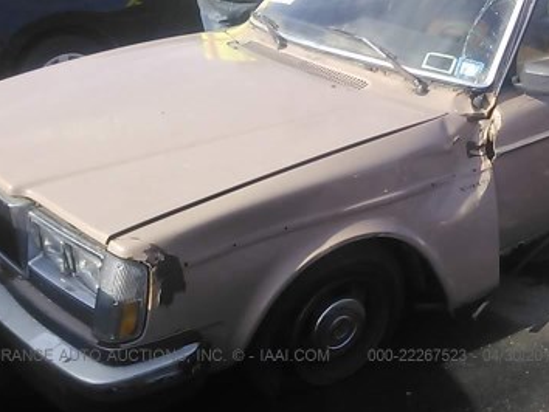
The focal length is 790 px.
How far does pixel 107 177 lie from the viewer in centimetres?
253

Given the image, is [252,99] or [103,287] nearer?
[103,287]

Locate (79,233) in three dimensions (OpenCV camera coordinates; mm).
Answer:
(-561, 77, 2374)

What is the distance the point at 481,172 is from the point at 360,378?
96 centimetres

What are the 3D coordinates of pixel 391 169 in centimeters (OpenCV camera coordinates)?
(41, -13, 271)

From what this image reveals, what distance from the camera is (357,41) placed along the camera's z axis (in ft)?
11.0

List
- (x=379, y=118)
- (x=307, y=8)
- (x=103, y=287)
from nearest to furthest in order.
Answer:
(x=103, y=287) < (x=379, y=118) < (x=307, y=8)

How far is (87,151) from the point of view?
2.71 meters

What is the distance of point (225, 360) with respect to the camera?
2551 mm

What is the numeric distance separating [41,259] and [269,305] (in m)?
0.73

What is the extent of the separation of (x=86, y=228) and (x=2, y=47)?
3510mm

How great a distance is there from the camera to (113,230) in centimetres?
228

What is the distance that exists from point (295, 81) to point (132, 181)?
1.02 metres

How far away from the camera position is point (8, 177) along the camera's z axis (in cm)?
262

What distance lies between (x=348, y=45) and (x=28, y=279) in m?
1.61

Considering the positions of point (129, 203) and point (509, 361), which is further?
point (509, 361)

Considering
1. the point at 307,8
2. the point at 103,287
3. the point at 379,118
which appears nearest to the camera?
the point at 103,287

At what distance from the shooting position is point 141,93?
10.5 feet

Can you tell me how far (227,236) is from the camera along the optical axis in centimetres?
237

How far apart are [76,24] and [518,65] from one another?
360cm

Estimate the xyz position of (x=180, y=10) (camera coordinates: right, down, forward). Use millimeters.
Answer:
(-719, -1513, 6134)

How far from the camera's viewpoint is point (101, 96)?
3.18 m
